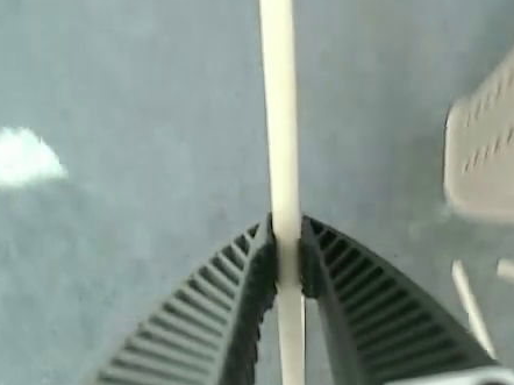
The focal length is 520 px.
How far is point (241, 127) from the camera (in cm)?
33.4
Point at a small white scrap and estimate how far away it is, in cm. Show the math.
Position in the image: (8, 157)
Endpoints: (3, 128), (18, 188)
Apparent size = √((18 − 3)² + (188 − 128)²) = 62 px
Physical size ≈ 4.0 cm
Depth = focal length × physical size ÷ apparent size = 520 × 4.0 ÷ 62 = 33.5 cm
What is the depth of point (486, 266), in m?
0.32
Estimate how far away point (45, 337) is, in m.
0.30
